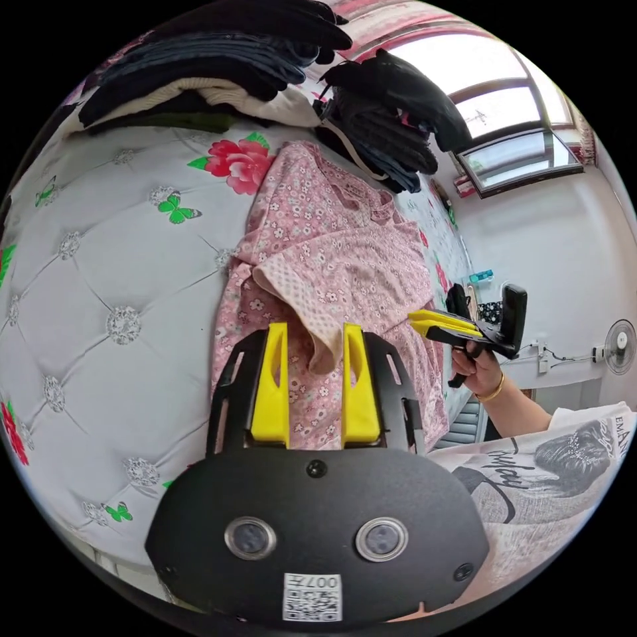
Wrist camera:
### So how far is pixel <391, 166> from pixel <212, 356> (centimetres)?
59.0

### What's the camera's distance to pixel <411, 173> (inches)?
15.2

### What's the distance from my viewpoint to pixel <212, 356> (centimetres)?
14.4

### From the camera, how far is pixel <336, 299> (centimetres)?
21.8

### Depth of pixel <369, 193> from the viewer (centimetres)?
33.5

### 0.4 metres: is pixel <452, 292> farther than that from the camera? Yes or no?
yes

